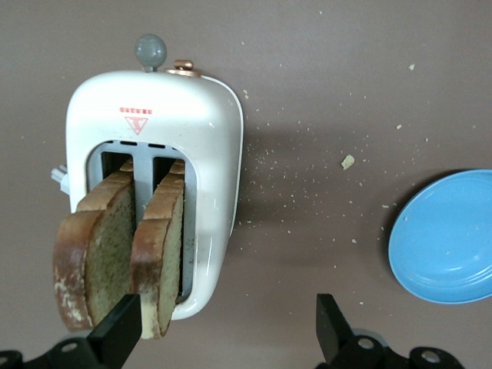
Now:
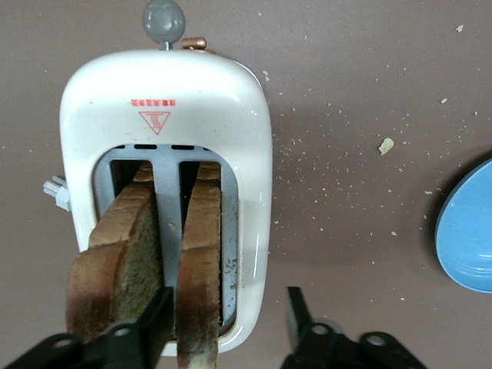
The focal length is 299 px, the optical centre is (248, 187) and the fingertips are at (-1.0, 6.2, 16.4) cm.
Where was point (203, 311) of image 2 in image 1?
[150, 261]
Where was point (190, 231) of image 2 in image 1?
[151, 207]
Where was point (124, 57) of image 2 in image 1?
[117, 76]
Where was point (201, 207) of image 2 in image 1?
[164, 192]
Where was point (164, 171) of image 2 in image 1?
[142, 163]
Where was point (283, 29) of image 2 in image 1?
[262, 57]
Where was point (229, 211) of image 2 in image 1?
[190, 199]
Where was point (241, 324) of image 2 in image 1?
[196, 294]
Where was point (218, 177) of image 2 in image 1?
[184, 171]
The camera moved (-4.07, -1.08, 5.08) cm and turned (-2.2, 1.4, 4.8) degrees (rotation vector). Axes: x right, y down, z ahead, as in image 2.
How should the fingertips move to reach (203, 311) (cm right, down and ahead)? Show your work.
Same point in image 1: (150, 261)
Lens distortion: small
Without the rotation = (150, 261) rotated by (2.2, -1.4, -4.8) degrees = (149, 258)
Disparity in x = 149 − 203 = -54 px
Pixels from centre = 149 − 248 = -99 px
Depth = (focal length × move right − pixels from centre × move ahead) / disparity = (299 × (-4.07) − (-99) × 5.08) / (-54) = (-1216.93 − (-502.92)) / (-54) = -714.01 / (-54) = 13.2 cm
Right of the camera = (x − centre x) × depth / focal length = (203 − 248) × 13.2 / 299 = -2.0 cm
Down from the camera = (y − centre y) × depth / focal length = (311 − 187) × 13.2 / 299 = 5.5 cm
Offset = (right, down, depth) − fingertips = (-2.0, 5.5, 13.2) − (-1.0, 6.2, 16.4) = (-1.0, -0.7, -3.2) cm
Between the fingers? maybe
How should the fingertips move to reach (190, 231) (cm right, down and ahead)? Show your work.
Same point in image 1: (151, 207)
Lens distortion: small
Without the rotation = (151, 207) rotated by (2.2, -1.4, -4.8) degrees = (145, 204)
Disparity in x = 145 − 190 = -45 px
Pixels from centre = 145 − 248 = -103 px
Depth = (focal length × move right − pixels from centre × move ahead) / disparity = (299 × (-4.07) − (-103) × 5.08) / (-45) = (-1216.93 − (-523.24)) / (-45) = -693.69 / (-45) = 15.4 cm
Right of the camera = (x − centre x) × depth / focal length = (190 − 248) × 15.4 / 299 = -3.0 cm
Down from the camera = (y − centre y) × depth / focal length = (231 − 187) × 15.4 / 299 = 2.3 cm
Offset = (right, down, depth) − fingertips = (-3.0, 2.3, 15.4) − (-1.0, 6.2, 16.4) = (-2.0, -3.9, -1.0) cm
Between the fingers? no
